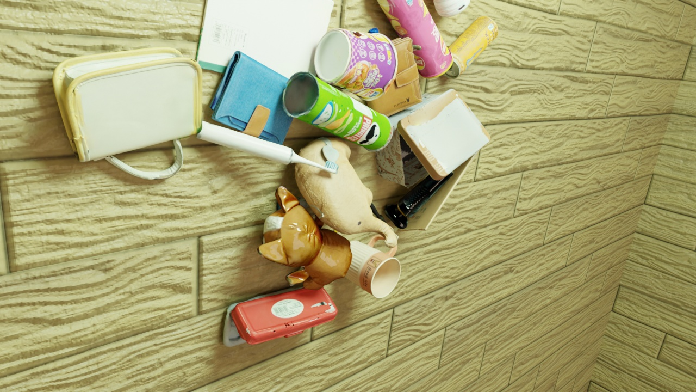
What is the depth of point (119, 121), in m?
0.605
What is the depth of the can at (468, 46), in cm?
104.1
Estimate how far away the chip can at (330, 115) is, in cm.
82.3
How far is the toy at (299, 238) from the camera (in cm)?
84.8
